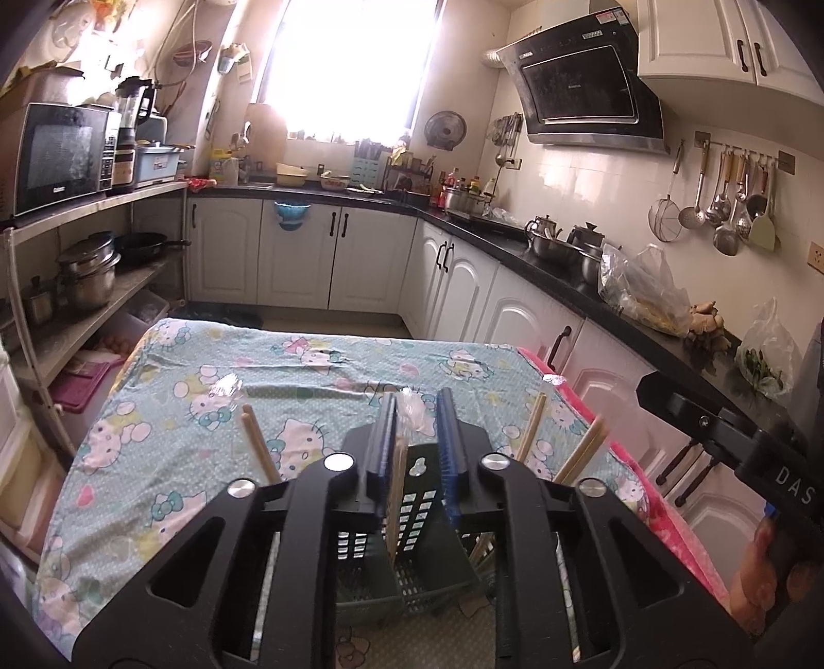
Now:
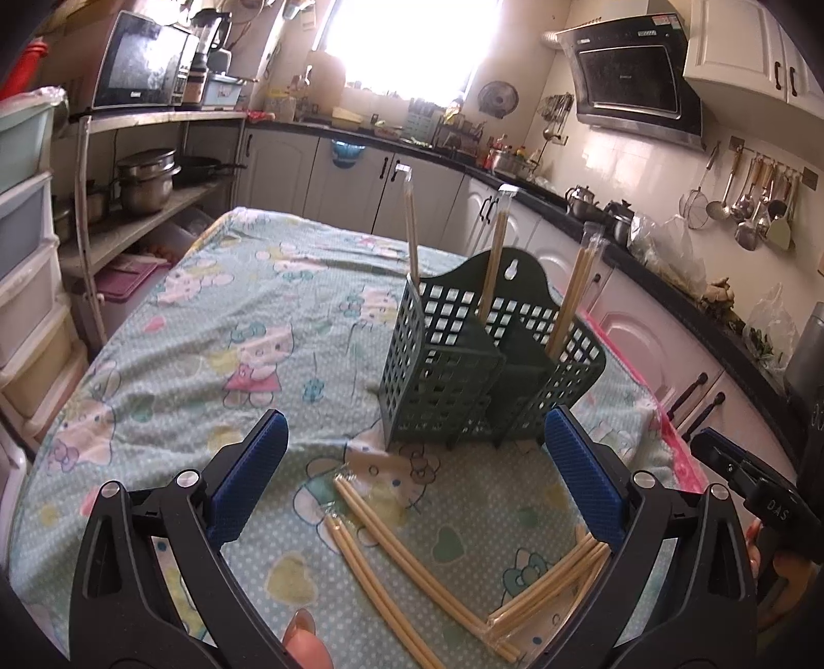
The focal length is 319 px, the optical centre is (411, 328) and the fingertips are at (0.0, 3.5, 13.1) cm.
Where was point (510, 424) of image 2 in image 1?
[448, 597]
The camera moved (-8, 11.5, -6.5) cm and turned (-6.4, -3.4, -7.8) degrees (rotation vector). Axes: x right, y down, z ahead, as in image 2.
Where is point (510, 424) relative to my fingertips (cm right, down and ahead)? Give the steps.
In image 1: (448, 597)
Lens distortion: too large to triangulate
Estimated depth ≈ 26.8 cm
Right of the camera ≈ 8.9 cm
Down from the camera ≈ 8.7 cm
Offset = (right, down, depth) − fingertips = (8.9, 8.7, 26.8) − (0.0, 3.5, 13.1) = (8.9, 5.2, 13.7) cm
Is that point where the fingertips would close? no
